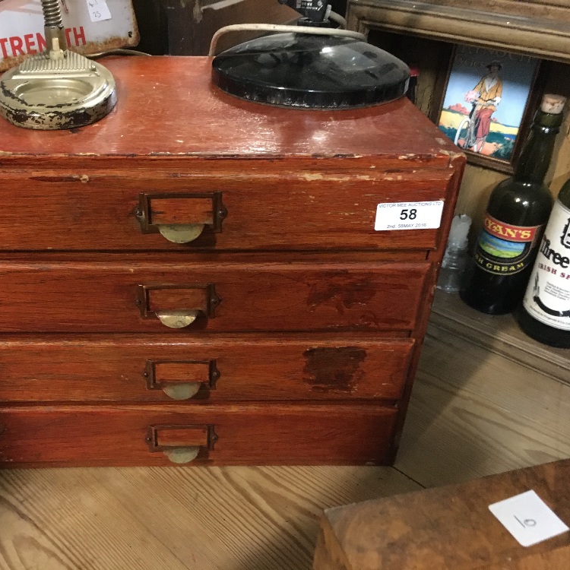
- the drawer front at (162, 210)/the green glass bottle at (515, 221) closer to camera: drawer front
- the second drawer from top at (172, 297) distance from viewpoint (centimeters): 73
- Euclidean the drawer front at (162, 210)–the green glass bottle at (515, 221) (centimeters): 47
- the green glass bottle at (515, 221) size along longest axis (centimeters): 25
